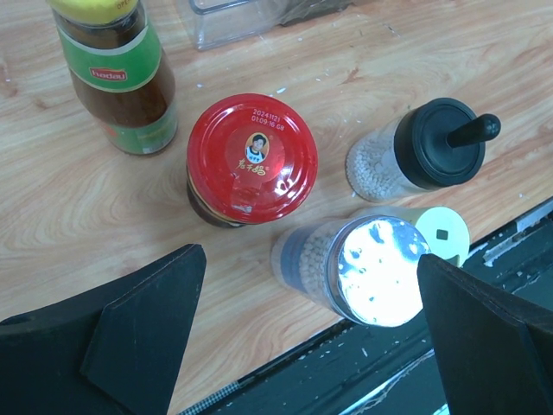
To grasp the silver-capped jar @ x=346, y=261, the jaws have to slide right.
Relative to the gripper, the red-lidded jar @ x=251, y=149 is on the left.
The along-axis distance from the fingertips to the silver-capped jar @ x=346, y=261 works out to 0.7 in.
